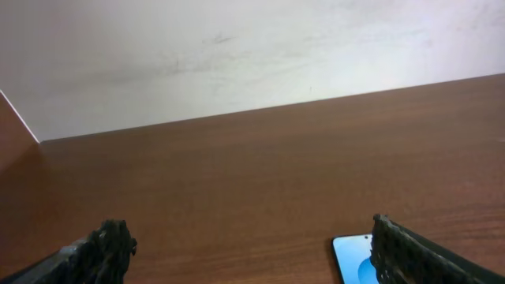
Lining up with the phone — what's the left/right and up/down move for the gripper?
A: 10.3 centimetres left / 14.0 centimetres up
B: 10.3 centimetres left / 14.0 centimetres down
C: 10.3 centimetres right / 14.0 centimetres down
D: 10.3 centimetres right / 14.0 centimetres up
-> C
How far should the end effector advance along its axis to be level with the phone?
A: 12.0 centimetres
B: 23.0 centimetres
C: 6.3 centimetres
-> A
